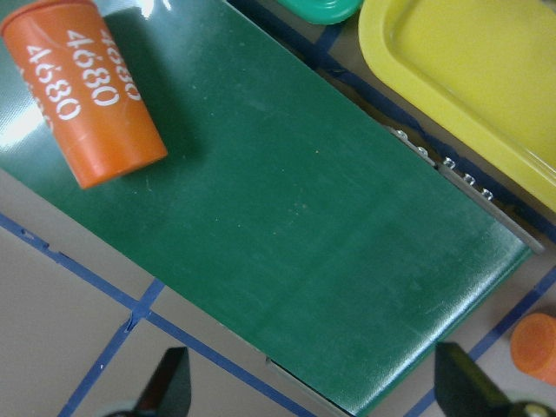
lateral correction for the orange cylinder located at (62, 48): Left 11.1 centimetres
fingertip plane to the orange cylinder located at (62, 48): 3.7 centimetres
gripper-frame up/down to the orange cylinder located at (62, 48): Up 12.7 centimetres
